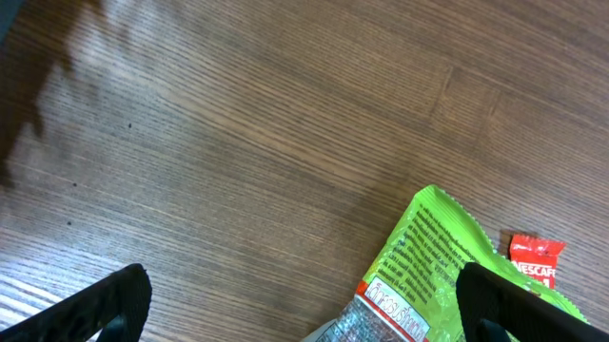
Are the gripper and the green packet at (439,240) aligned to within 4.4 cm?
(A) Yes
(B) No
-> (B) No
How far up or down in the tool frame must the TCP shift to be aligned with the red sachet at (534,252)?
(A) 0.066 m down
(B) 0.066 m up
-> (A) 0.066 m down
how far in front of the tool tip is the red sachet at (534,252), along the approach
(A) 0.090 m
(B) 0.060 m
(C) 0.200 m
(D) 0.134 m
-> (A) 0.090 m
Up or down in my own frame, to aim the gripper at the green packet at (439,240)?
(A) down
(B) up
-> (A) down
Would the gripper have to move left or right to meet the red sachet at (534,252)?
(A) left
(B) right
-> (B) right
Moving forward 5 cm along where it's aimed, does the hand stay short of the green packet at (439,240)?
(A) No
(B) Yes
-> (B) Yes
